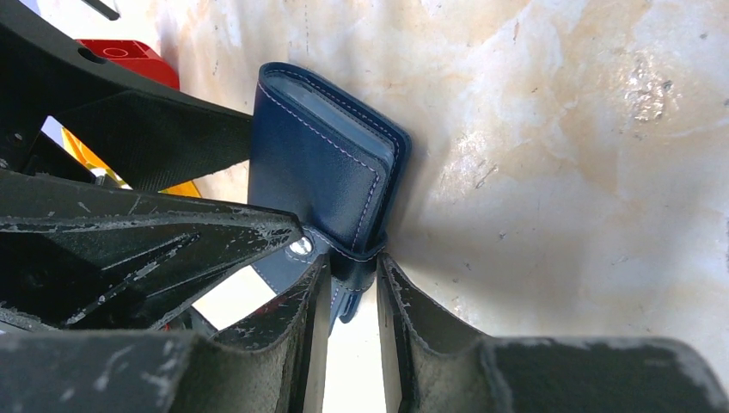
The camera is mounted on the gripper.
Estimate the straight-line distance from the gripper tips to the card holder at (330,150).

46 mm.

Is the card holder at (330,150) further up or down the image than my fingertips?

Up.

